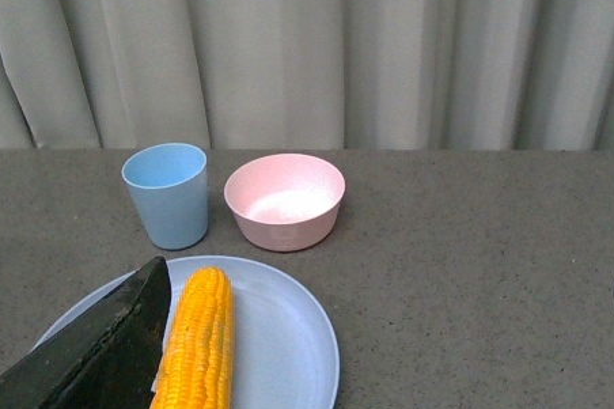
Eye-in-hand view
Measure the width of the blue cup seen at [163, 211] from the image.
Approximately 2.7 inches.

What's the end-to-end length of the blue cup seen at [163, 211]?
It measures roughly 4.0 inches.

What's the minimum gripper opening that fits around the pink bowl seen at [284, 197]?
About 4.5 inches across.

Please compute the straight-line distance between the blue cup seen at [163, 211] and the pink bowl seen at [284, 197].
5.5 inches or so.

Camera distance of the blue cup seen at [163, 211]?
I'd estimate 19.4 inches.

